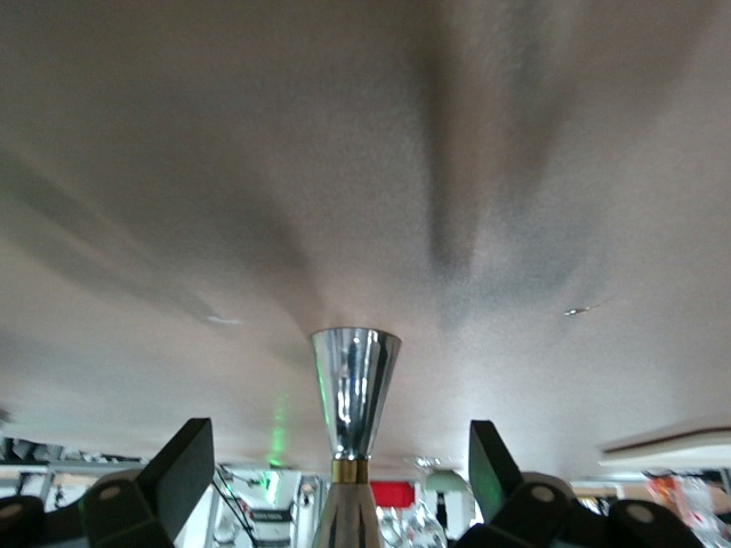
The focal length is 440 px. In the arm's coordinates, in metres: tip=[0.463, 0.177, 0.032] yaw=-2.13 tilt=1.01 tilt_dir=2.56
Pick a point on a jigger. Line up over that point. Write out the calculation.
Jigger: pixel (354, 356)
Where the gripper would land: (342, 395)
Gap right in the image ~ 0.005 m
Gap up in the image ~ 0.005 m
Image right, in the arm's axes = (cos(yaw), sin(yaw)) = (cos(-2.13), sin(-2.13)) = (-0.531, -0.848)
Image up, in the arm's axes = (-sin(yaw), cos(yaw)) = (0.848, -0.531)
Move = gap right * image right + gap up * image up = 0.005 * (-0.531, -0.848) + 0.005 * (0.848, -0.531) = (0.002, -0.007) m
Goal = tip + move = (0.463, 0.177) + (0.002, -0.007) = (0.465, 0.170) m
Distance to move = sqrt(0.002**2 + (-0.007)**2) = 0.007 m
Lined up to begin with (within 0.02 m)? 0.007 < 0.02, so yes
